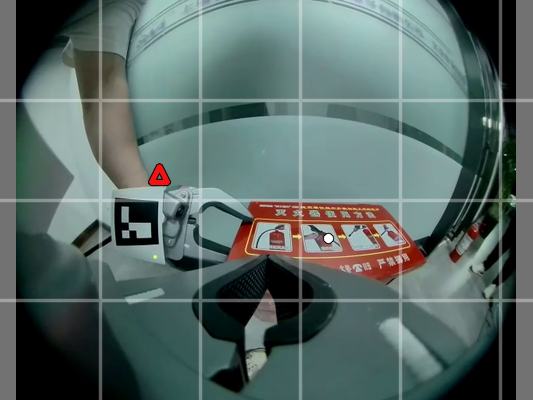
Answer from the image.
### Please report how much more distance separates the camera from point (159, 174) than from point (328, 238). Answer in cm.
22.1cm

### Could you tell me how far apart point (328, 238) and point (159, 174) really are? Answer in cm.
63.1cm

